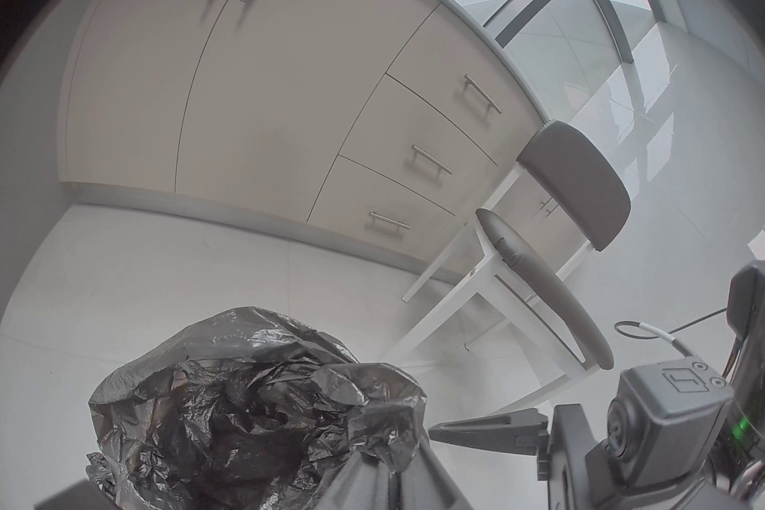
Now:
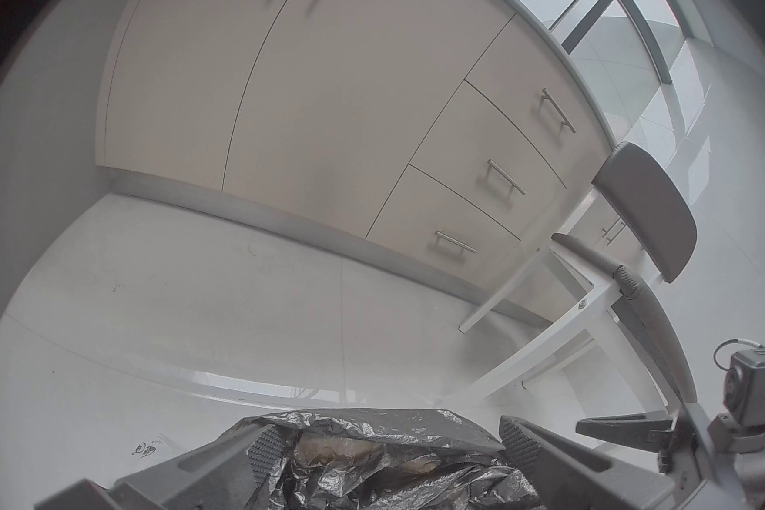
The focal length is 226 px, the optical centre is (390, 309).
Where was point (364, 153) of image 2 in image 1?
[296, 149]
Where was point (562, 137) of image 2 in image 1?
[488, 118]
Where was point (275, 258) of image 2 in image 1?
[227, 247]
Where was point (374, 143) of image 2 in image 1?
[305, 139]
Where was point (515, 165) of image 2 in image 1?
[441, 147]
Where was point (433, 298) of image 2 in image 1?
[377, 272]
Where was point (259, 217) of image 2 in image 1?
[210, 211]
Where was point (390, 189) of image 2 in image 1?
[324, 178]
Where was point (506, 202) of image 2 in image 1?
[435, 182]
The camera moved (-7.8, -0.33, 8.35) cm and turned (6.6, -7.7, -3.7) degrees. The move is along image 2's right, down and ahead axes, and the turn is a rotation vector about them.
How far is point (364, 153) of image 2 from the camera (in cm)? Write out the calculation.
In image 1: (296, 149)
Lens distortion: too large to triangulate
Depth ≈ 41.9 cm
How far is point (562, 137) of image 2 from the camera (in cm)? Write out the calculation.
In image 1: (488, 118)
Lens distortion: too large to triangulate
Depth ≈ 40.4 cm
